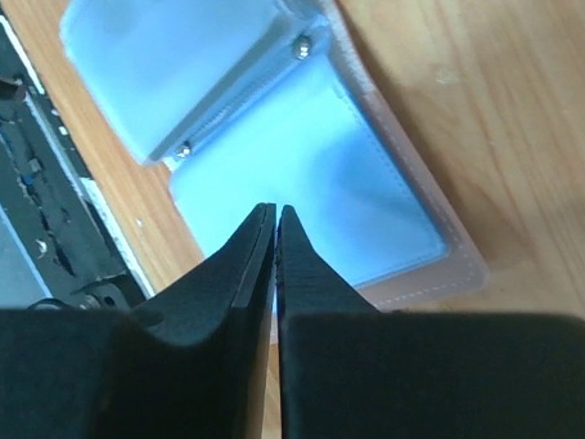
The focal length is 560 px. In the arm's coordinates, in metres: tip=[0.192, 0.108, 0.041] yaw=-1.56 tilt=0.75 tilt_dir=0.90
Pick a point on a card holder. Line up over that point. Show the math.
Card holder: pixel (211, 52)
Going straight down, the gripper lands at: (312, 190)
Offset right in the image ~ -0.033 m
Offset up in the image ~ 0.037 m
Image right, in the arm's axes = (cos(yaw), sin(yaw)) = (cos(-1.56), sin(-1.56)) = (0.011, -1.000)
Image up, in the arm's axes = (-sin(yaw), cos(yaw)) = (1.000, 0.011)
Move = offset right * image right + offset up * image up = -0.033 * (0.011, -1.000) + 0.037 * (1.000, 0.011) = (0.037, 0.033) m
Goal = tip + move = (0.192, 0.108) + (0.037, 0.033) = (0.229, 0.141) m
Length of the move = sqrt(0.037**2 + 0.033**2) = 0.050 m
Lined up already (within 0.02 m)? 0.050 >= 0.02, so no
